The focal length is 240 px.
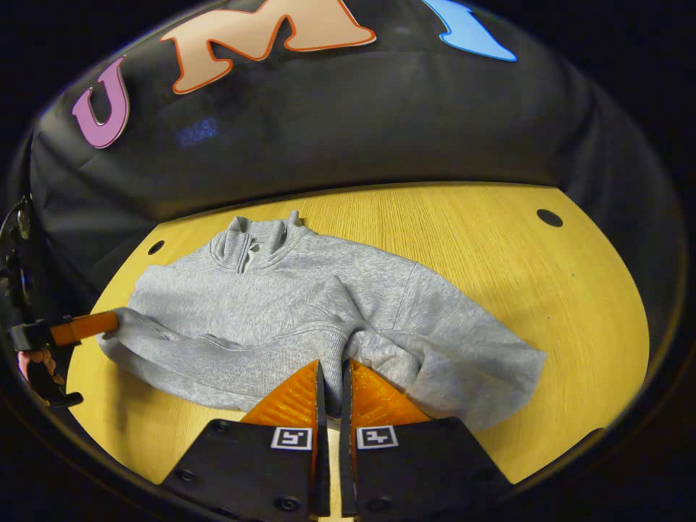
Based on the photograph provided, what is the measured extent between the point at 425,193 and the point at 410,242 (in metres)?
0.151

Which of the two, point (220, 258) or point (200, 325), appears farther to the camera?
point (220, 258)

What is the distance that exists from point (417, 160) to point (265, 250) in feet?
1.038

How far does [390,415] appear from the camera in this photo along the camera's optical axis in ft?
0.259

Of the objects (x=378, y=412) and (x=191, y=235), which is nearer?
(x=378, y=412)

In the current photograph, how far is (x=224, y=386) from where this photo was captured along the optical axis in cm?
14.2

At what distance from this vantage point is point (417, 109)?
0.990 feet

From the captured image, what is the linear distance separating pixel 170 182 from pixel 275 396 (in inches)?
22.17

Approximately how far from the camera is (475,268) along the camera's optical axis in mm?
243

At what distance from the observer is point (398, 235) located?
12.06 inches

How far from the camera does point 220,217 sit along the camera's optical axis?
1.462 ft

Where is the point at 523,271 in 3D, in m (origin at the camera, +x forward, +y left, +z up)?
(0.224, -0.216, -0.012)

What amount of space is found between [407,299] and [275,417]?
17.0cm

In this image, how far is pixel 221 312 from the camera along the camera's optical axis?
0.235 metres

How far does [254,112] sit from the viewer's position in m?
0.305

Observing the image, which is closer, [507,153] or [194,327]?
[194,327]

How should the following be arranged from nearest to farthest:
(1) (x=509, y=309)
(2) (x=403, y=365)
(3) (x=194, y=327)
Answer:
(2) (x=403, y=365), (1) (x=509, y=309), (3) (x=194, y=327)

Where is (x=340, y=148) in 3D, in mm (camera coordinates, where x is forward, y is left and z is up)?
(366, 11, 226)

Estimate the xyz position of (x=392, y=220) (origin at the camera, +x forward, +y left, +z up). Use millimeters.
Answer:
(335, -66, 69)

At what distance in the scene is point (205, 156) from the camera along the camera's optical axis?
362 mm

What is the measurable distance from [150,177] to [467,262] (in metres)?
0.669

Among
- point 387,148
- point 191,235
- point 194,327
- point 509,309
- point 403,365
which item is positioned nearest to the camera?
point 403,365

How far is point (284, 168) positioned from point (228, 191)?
0.466 feet
